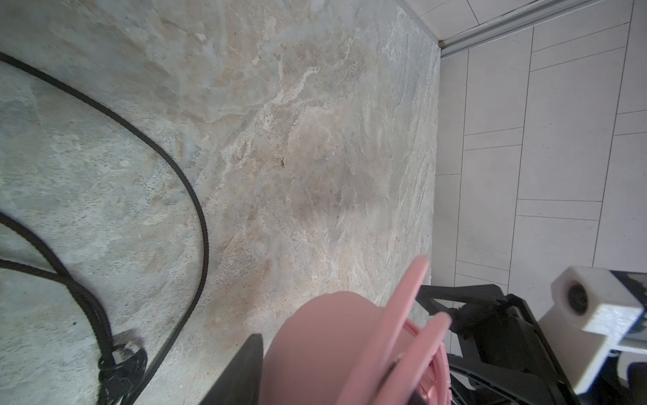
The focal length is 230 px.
Quick sanity check: the point at (74, 260) more than 100 mm out from the camera? Reply YES or NO. YES
Where along the depth axis is the point at (48, 141), counting from the camera? 145 mm
Is the point at (64, 299) less than 94 mm away from where the picture was taken? Reply YES or NO. NO
